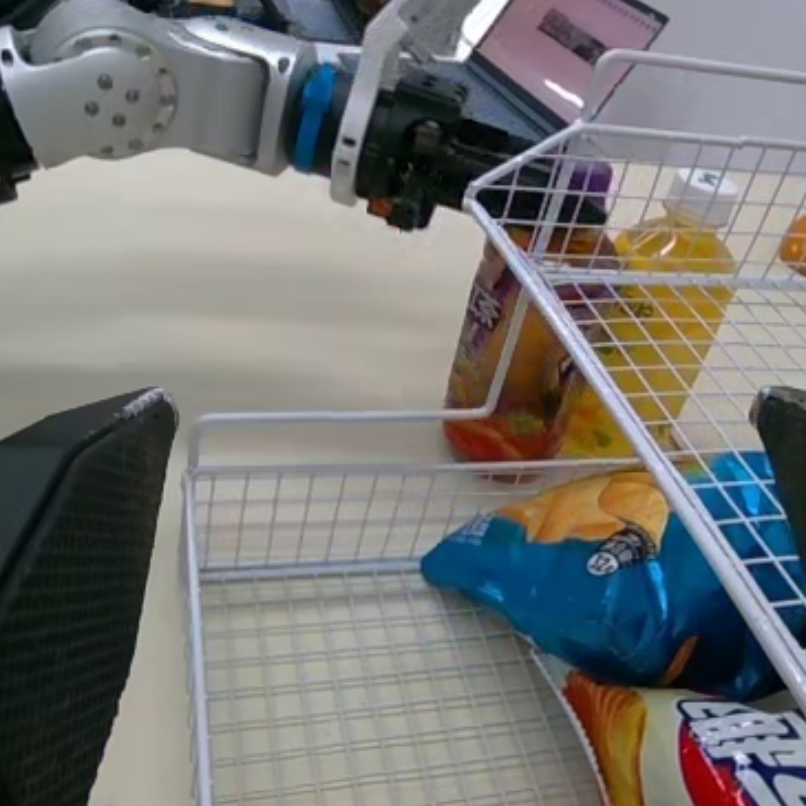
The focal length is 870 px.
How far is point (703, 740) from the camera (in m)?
0.24
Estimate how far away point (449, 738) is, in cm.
30.4
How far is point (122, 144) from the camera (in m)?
0.36
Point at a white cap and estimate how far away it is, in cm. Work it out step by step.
Location: (703, 197)
Endpoints: (672, 183), (734, 206)
Size in pixels = sqrt((734 - 672)^2 + (206 - 183)^2) = 66 px
True size: about 2.9 cm
Distance = focal length * true size / size in pixels = 870 * 2.9 / 66 = 38.2 cm
